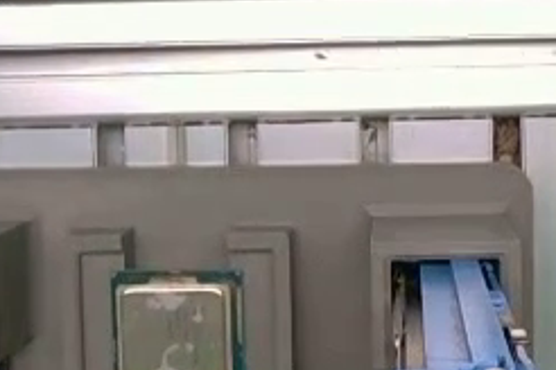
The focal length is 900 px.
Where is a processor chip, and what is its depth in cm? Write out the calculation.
Pixel: (175, 321)
Opposite edges: (116, 336), (240, 336)
Apparent size = 240 - 116 = 124 px
True size ~ 3.5 cm
Distance = focal length * true size / apparent size = 900 * 3.5 / 124 = 25.4 cm
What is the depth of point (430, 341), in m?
0.17
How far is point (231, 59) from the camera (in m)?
0.27
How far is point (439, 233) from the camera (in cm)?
24.0
